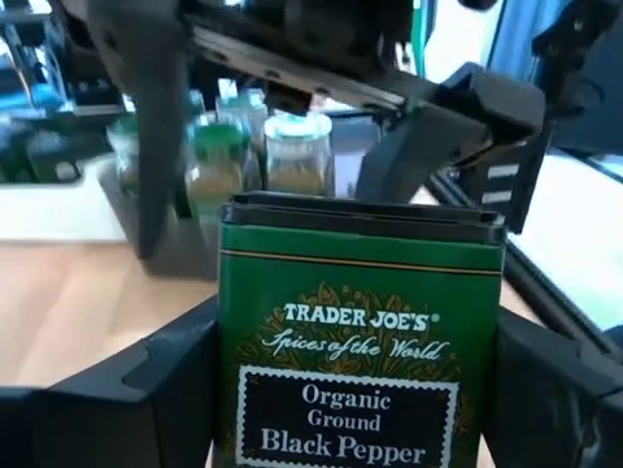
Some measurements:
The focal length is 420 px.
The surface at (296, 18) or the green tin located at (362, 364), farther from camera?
the surface at (296, 18)
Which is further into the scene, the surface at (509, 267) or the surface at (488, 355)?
the surface at (509, 267)
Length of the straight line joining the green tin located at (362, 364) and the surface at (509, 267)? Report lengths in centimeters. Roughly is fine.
28 centimeters
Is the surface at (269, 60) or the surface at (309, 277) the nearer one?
the surface at (309, 277)
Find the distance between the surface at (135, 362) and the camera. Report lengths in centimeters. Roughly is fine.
7 centimeters
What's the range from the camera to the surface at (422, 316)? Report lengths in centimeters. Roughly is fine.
8 centimeters
